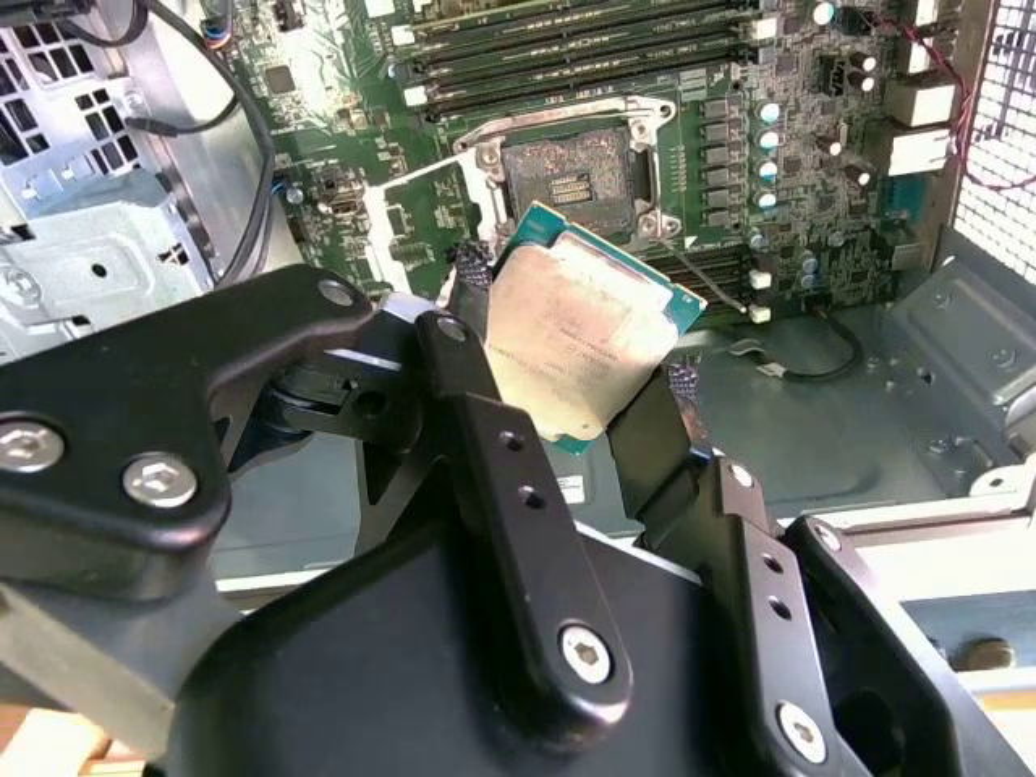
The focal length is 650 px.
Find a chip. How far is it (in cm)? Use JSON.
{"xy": [577, 174], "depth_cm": 30.5}
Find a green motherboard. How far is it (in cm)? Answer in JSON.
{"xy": [700, 130], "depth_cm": 29.4}
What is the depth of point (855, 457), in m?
0.260
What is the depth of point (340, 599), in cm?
6.2
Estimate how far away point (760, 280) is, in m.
0.316
